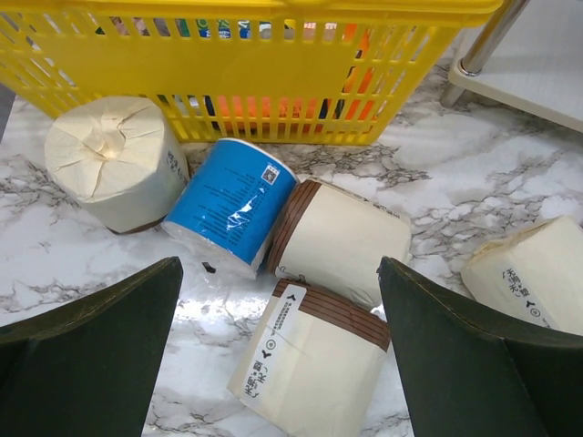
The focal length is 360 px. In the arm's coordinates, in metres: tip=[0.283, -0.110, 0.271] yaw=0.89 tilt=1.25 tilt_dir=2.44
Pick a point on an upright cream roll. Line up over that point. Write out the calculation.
Upright cream roll: pixel (111, 164)
Where the gripper would land: (275, 315)
Gap right in the picture ≈ -0.151 m
Gap up in the picture ≈ 0.131 m
Picture right, in the arm's axes = (cos(yaw), sin(yaw)) = (cos(0.89), sin(0.89)) = (0.629, 0.777)
Picture up, in the arm's axes = (-sin(yaw), cos(yaw)) = (-0.777, 0.629)
Move = gap right · picture right + gap up · picture up = -0.151 · (0.629, 0.777) + 0.131 · (-0.777, 0.629) = (-0.197, -0.035) m
Target = tip + move = (0.283, -0.110) + (-0.197, -0.035) = (0.086, -0.145) m
Distance to move = √((-0.197)² + (-0.035)²) = 0.200 m
Already lined up (within 0.02 m)? 0.200 ≥ 0.02, so no
